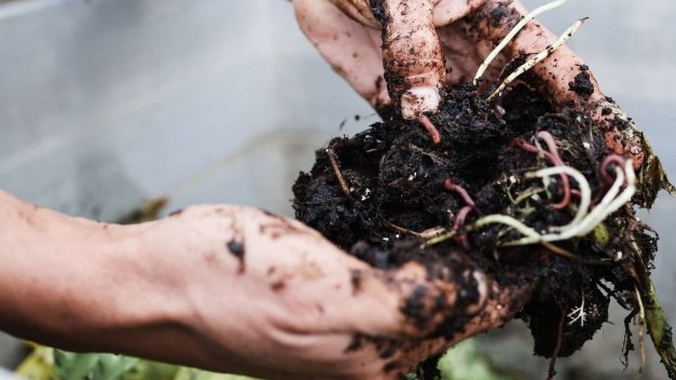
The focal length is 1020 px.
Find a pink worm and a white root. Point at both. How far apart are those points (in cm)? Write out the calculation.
Pink worm: pixel (551, 159), depth ≈ 43.8 cm
White root: pixel (583, 220), depth ≈ 42.4 cm
Offset across the image ≈ 2.8 cm
Depth offset = 43.8 - 42.4 = 1.4 cm
Straight-line distance = √(offset across the image² + depth offset²) = √(2.8² + 1.4²) = 3.1 cm
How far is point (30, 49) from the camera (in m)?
0.623
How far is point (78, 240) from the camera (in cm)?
41.1
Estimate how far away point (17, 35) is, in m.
0.610
